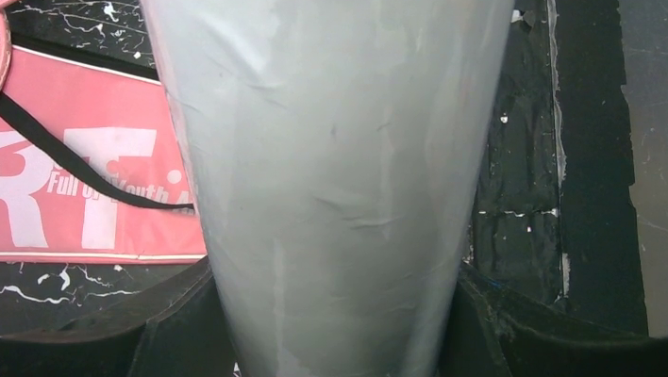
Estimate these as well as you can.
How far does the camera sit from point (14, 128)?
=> 36.1 cm
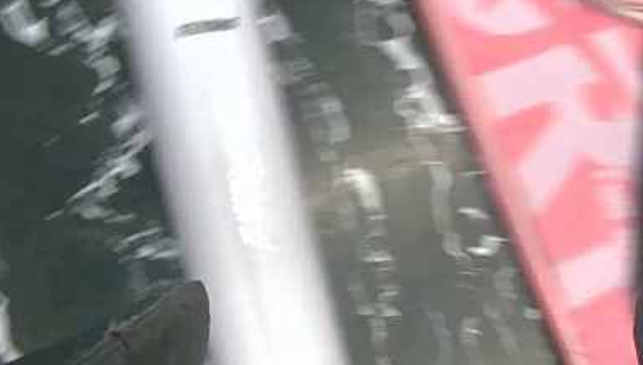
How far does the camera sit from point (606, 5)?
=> 42.1 cm
